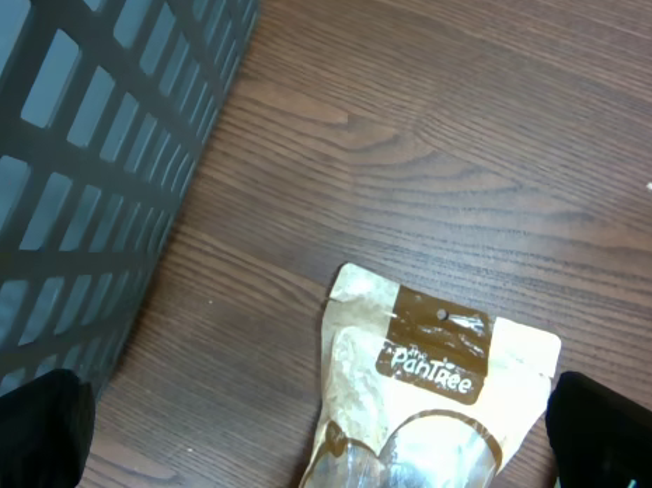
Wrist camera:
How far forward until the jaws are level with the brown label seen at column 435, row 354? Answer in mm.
Around 166 millimetres.
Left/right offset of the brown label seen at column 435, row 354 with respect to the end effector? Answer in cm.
8.7 centimetres to the right.
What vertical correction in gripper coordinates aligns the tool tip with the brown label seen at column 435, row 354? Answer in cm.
13.0 centimetres down.
